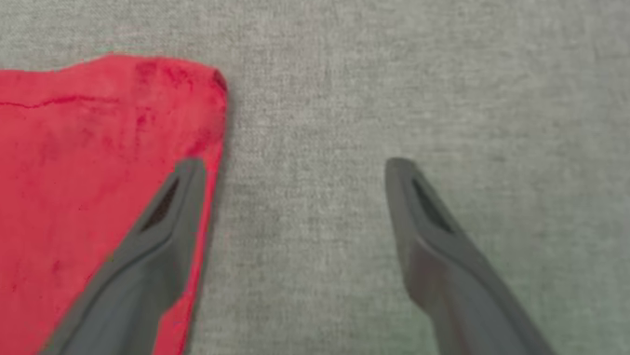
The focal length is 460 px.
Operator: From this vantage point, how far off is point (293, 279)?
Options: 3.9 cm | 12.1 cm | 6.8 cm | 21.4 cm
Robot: 12.1 cm
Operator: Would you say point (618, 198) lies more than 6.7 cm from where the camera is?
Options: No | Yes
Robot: Yes
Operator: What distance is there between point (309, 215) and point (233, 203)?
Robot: 2.2 cm
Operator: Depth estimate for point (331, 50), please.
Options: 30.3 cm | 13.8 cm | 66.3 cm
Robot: 13.8 cm
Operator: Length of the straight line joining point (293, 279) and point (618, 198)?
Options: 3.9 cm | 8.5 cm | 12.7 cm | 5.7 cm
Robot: 8.5 cm
